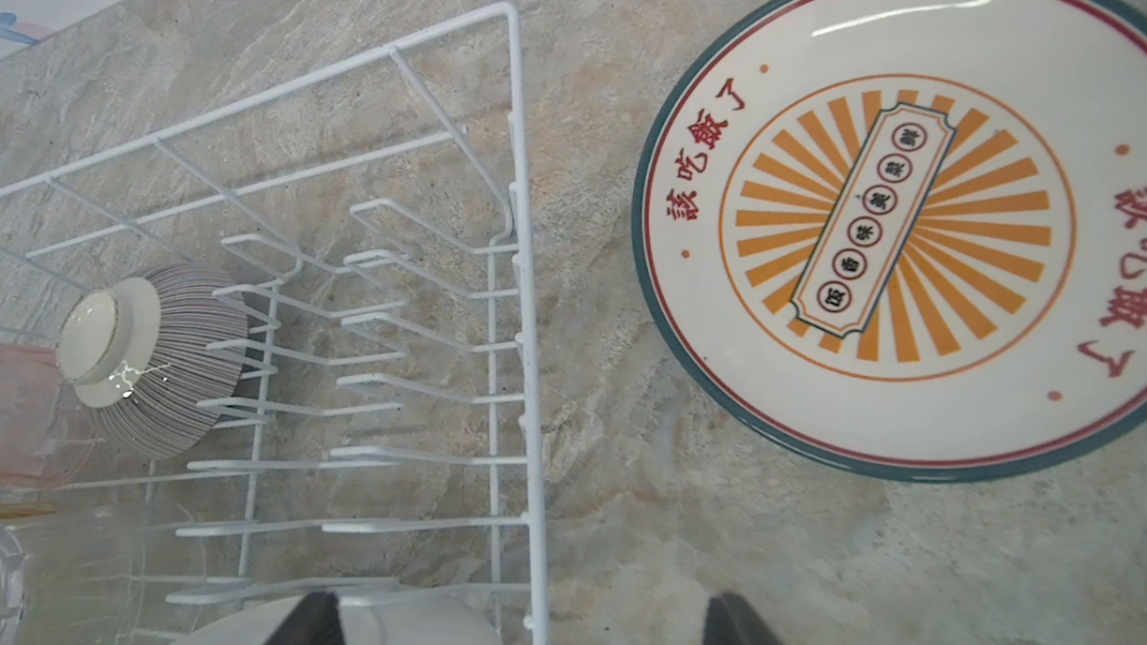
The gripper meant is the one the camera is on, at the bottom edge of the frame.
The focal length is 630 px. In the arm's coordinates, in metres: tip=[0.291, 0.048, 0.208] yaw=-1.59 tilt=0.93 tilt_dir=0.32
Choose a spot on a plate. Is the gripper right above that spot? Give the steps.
Plate: at (946, 203)
Where the gripper would land: (705, 570)
Error right in the picture ≈ 0.111 m
Error up in the picture ≈ 0.125 m
Picture right, in the arm's axes = (cos(yaw), sin(yaw)) = (cos(-1.59), sin(-1.59)) = (-0.019, -1.000)
Picture up, in the arm's axes = (-sin(yaw), cos(yaw)) = (1.000, -0.019)
Move = error right × picture right + error up × picture up = 0.111 × (-0.019, -1.000) + 0.125 × (1.000, -0.019) = (0.123, -0.113) m
Target = tip + move = (0.291, 0.048) + (0.123, -0.113) = (0.414, -0.065) m
Distance to move = √(0.123² + (-0.113)²) = 0.167 m
Lined up (within 0.02 m)? 0.167 ≥ 0.02, so no
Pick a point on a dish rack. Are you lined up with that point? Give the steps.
Dish rack: at (358, 481)
Where the gripper would land: (705, 570)
Error right in the picture ≈ -0.181 m
Error up in the picture ≈ 0.041 m
Picture right, in the arm's axes = (cos(yaw), sin(yaw)) = (cos(-1.59), sin(-1.59)) = (-0.019, -1.000)
Picture up, in the arm's axes = (-sin(yaw), cos(yaw)) = (1.000, -0.019)
Move = error right × picture right + error up × picture up = -0.181 × (-0.019, -1.000) + 0.041 × (1.000, -0.019) = (0.044, 0.180) m
Target = tip + move = (0.291, 0.048) + (0.044, 0.180) = (0.335, 0.228) m
Distance to move = √(0.044² + 0.180²) = 0.185 m
Lined up (within 0.02 m)? 0.185 ≥ 0.02, so no
